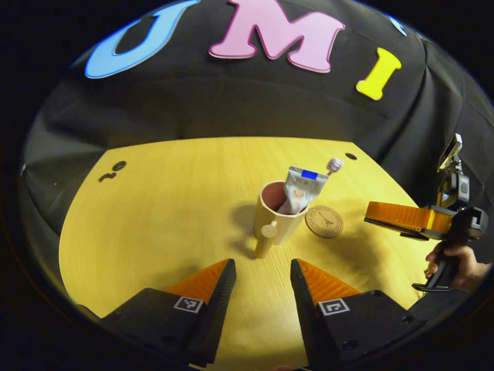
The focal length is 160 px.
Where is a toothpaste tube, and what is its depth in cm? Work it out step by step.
Pixel: (304, 182)
Edges: (284, 189), (316, 197)
Size in the image = sqrt((316 - 284)^2 + (197 - 189)^2) = 33 px
Physical size: about 4.3 cm
Distance from the camera = focal length * physical size / size in the image = 160 * 4.3 / 33 = 20.8 cm
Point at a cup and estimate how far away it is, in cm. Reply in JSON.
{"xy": [275, 225], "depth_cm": 21.6}
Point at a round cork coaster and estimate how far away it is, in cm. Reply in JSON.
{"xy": [322, 218], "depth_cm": 34.9}
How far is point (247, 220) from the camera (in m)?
0.320
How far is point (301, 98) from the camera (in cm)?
45.5
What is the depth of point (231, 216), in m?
0.321
